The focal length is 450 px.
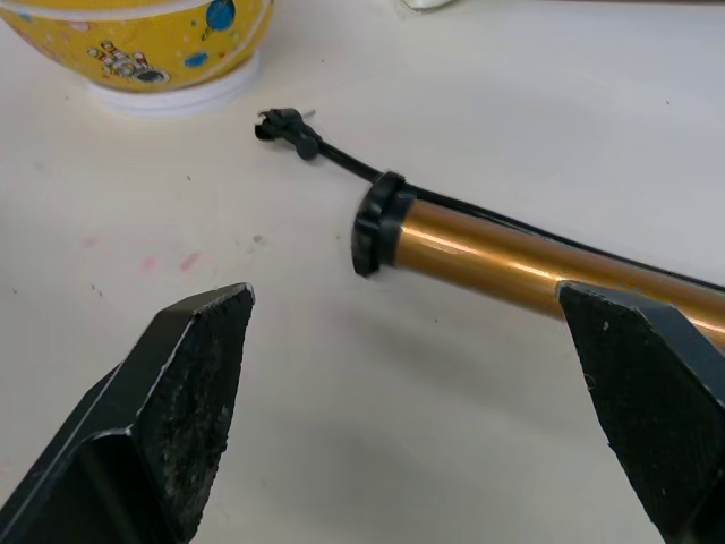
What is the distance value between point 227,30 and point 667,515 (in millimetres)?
286

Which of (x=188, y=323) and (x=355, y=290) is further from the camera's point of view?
(x=355, y=290)

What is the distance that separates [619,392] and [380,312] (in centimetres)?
12.0

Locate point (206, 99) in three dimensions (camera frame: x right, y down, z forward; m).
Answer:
(-0.102, -0.112, 0.290)

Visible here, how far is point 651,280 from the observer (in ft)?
0.538

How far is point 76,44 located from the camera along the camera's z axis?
229 mm

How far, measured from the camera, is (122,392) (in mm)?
60

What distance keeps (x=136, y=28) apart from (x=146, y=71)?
0.101 ft

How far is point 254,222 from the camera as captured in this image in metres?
0.226

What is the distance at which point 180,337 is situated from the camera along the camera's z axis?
6.8 cm

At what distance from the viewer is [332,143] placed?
26.5cm

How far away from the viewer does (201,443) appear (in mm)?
72

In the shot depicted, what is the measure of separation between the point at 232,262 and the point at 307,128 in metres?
0.095

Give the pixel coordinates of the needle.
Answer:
(282, 124)

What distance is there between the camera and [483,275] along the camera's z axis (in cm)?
17.5

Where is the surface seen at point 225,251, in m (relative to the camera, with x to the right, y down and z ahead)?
(-0.066, -0.009, 0.214)

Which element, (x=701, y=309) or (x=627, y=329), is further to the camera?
(x=701, y=309)
